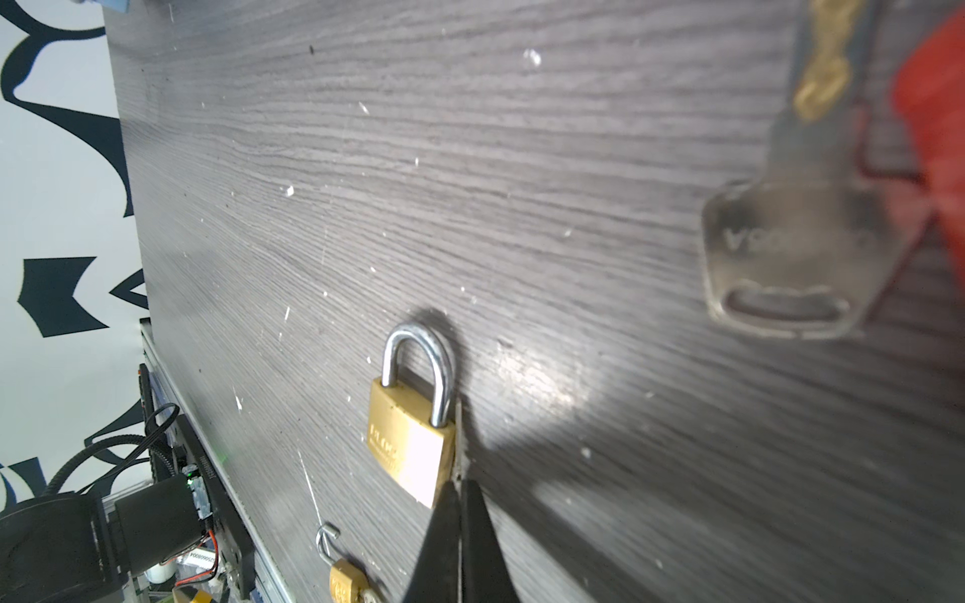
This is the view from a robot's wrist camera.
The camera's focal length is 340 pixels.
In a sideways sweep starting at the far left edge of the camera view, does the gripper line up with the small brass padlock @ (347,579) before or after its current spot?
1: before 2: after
1
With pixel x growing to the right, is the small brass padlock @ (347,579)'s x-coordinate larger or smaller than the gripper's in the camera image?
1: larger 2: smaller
2
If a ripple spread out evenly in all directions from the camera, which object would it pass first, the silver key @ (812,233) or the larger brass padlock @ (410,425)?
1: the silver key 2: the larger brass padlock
1
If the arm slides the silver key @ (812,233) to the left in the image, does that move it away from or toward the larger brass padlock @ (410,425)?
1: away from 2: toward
2
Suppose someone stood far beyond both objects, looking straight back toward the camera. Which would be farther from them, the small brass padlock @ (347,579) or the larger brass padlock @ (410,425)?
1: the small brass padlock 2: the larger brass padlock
2
